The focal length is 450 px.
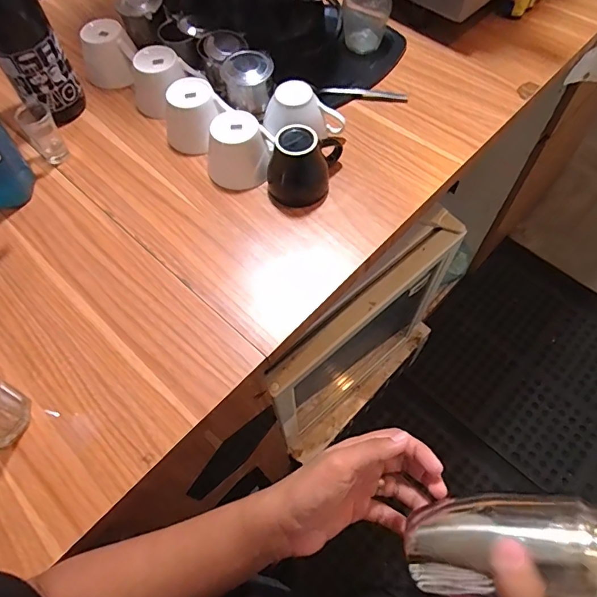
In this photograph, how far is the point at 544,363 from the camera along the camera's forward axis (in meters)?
1.50

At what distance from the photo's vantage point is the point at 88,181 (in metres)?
0.62

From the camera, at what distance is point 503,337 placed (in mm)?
1539

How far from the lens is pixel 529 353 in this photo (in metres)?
1.51

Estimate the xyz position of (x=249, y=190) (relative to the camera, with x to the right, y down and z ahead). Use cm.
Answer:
(-6.4, -14.2, 59.9)

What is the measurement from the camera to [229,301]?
522mm

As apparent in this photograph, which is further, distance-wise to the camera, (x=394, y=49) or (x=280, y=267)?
(x=394, y=49)

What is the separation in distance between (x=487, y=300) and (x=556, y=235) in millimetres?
448

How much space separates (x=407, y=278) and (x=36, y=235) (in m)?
0.55

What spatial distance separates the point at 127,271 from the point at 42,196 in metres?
0.18

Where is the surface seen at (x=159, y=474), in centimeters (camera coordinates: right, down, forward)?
(-13.7, 17.4, 44.8)

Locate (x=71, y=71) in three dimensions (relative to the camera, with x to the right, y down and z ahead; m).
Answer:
(-0.322, -0.322, 0.645)

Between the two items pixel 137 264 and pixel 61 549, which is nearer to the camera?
pixel 61 549

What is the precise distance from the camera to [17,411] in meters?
0.46

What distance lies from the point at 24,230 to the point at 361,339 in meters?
0.83

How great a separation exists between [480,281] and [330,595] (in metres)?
1.10

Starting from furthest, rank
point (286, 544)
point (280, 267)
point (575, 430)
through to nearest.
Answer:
1. point (575, 430)
2. point (280, 267)
3. point (286, 544)

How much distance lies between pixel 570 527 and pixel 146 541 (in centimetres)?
31.2

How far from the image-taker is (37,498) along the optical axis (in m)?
0.43

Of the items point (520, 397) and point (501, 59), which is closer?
point (501, 59)

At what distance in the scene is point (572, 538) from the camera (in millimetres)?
272

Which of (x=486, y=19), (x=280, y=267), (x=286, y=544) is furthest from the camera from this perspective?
(x=486, y=19)

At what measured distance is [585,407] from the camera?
1.42 metres
